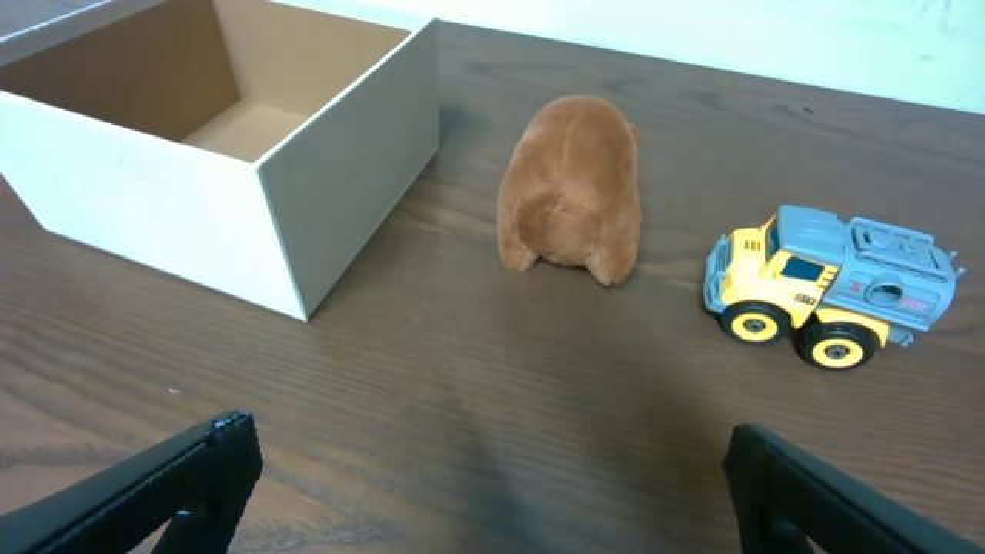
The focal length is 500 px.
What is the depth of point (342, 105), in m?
0.240
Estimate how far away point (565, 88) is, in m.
0.481
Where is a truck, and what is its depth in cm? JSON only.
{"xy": [850, 282], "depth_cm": 24.1}
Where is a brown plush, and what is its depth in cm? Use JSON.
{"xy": [570, 190], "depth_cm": 26.6}
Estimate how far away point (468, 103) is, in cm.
44.7
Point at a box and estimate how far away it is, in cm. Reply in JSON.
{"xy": [220, 122], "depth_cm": 39.4}
